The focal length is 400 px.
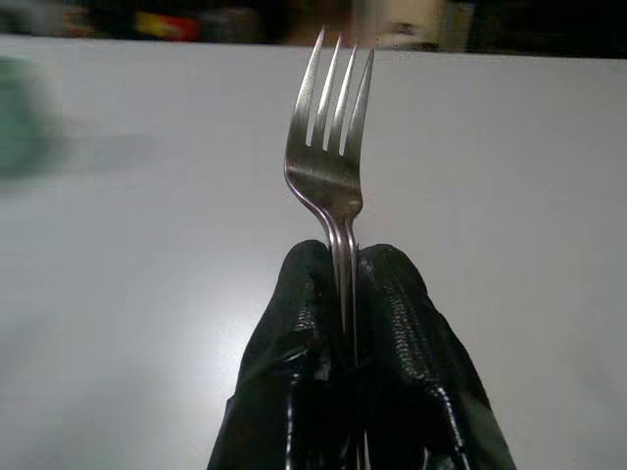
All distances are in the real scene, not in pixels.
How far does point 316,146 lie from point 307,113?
0.013 metres

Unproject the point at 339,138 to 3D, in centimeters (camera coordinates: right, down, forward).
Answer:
(0.8, -3.0, 13.1)

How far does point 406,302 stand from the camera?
0.233ft

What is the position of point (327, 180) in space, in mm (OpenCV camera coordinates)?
(4, -15, 119)

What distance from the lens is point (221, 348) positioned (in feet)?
0.620

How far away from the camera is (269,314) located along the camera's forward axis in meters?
0.071

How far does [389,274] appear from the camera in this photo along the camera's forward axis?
79 millimetres

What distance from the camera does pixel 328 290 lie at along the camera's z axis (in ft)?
0.248

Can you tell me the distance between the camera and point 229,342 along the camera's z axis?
192 millimetres

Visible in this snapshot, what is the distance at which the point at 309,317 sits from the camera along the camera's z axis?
0.067 metres

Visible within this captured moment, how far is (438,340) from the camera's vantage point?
64mm

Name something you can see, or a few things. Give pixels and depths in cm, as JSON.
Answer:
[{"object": "fork", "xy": [328, 147], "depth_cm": 12.6}]
